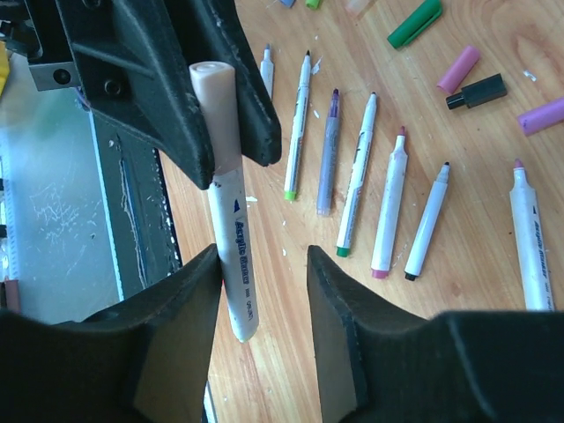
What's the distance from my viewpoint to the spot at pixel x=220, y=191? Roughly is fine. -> ~4 inches
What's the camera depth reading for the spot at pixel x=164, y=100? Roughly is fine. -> ~4 inches
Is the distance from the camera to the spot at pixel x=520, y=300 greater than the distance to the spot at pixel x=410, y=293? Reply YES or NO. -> NO
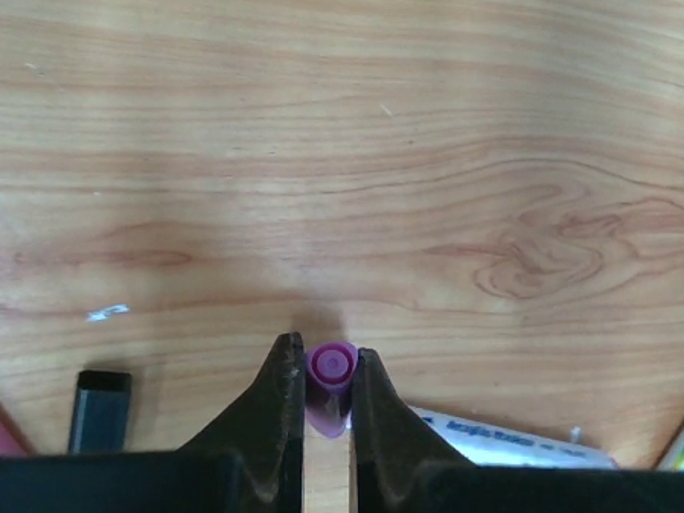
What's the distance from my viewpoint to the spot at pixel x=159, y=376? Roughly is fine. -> ~6 inches
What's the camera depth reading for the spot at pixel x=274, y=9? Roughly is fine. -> ~6 inches
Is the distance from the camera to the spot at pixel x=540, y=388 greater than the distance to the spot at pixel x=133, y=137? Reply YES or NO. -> YES
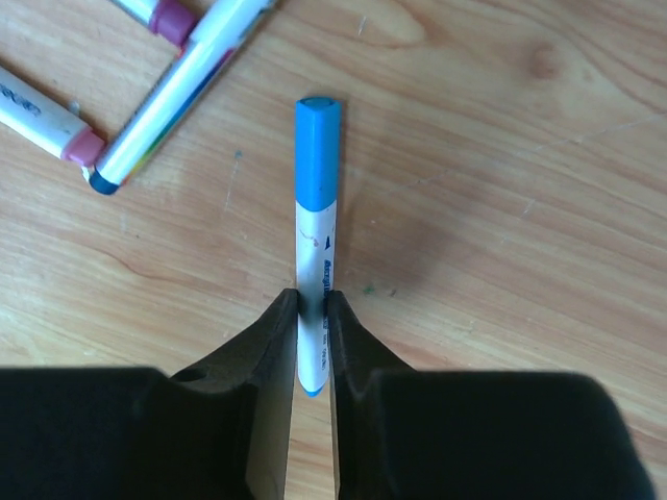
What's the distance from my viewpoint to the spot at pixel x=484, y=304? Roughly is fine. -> ~6 inches
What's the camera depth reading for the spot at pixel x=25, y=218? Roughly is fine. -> ~6 inches
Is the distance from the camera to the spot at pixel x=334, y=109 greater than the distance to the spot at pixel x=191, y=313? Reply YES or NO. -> NO
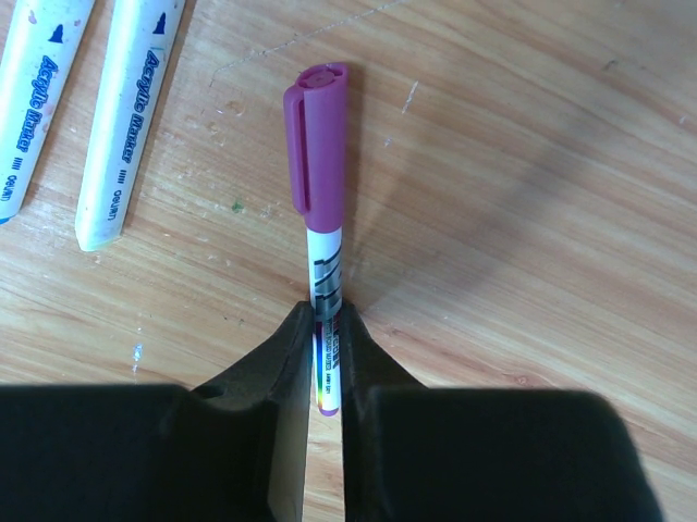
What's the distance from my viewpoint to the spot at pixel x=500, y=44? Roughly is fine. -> ~4 inches
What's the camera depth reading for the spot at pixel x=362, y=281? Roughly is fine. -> ~6 inches
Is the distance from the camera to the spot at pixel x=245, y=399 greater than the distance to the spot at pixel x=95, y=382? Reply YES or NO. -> NO
